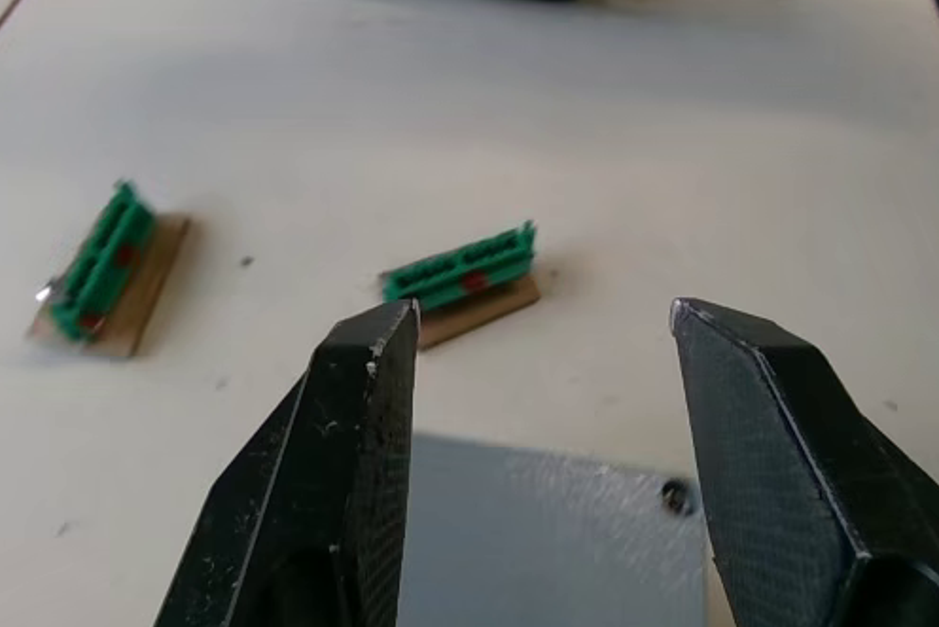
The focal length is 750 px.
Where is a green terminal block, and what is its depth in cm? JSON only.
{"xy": [442, 279], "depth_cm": 21.5}
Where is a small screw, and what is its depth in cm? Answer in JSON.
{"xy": [676, 497], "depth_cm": 14.3}
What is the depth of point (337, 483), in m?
0.062
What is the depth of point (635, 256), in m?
0.245
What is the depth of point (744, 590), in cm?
7.6
